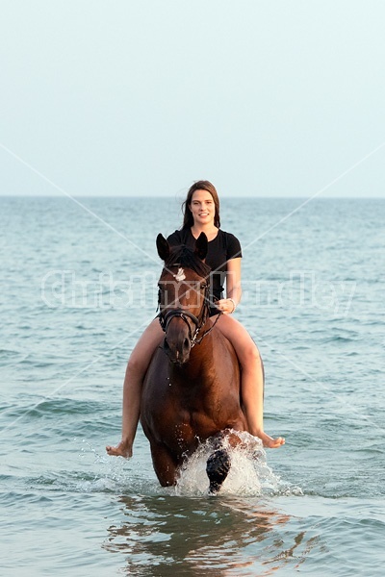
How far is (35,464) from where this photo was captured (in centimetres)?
2015

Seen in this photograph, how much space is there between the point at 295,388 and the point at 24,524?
42.3ft

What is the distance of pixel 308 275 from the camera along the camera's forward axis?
7057 centimetres

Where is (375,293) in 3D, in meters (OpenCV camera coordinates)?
(5.73, 0.17, 57.26)

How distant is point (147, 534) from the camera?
15.1 m

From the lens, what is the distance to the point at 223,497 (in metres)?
16.9

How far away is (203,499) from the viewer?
1655cm

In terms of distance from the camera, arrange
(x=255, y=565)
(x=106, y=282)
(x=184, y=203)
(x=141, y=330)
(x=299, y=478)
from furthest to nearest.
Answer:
(x=106, y=282)
(x=141, y=330)
(x=299, y=478)
(x=184, y=203)
(x=255, y=565)

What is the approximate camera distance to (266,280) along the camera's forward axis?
6815 centimetres

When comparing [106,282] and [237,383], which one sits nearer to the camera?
[237,383]

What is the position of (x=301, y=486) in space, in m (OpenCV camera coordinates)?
(1.10, 1.98, 18.37)

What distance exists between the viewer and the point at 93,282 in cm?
6537

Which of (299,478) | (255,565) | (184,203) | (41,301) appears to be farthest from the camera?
(41,301)

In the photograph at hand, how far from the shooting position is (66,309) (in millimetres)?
49917

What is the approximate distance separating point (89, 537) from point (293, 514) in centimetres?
207

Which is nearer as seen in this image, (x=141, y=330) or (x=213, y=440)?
(x=213, y=440)

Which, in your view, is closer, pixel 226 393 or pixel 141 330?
pixel 226 393

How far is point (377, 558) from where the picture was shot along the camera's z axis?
45.0 ft

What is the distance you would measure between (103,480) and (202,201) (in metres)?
4.16

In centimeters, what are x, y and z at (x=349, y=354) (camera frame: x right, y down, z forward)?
(298, 125, 3471)

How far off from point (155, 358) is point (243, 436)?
3.24 feet

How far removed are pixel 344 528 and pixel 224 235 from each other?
277 centimetres

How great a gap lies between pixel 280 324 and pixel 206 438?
28922mm
